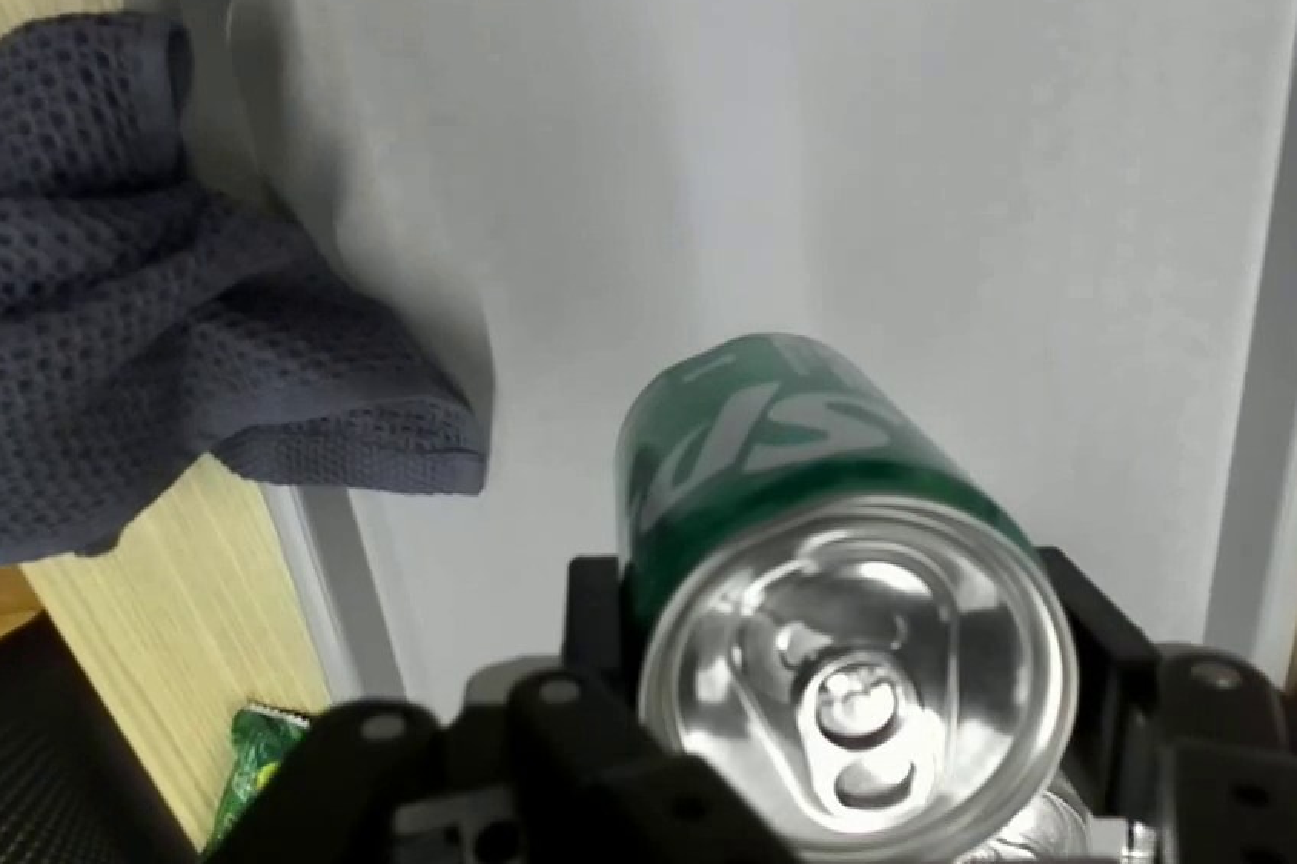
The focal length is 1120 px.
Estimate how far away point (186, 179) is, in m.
0.280
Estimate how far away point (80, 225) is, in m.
0.243
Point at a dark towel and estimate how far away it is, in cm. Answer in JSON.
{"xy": [57, 325], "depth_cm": 23.7}
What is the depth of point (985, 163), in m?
0.291
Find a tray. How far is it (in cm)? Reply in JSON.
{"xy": [1001, 166], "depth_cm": 29.2}
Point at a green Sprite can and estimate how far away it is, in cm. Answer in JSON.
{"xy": [842, 604], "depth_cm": 14.3}
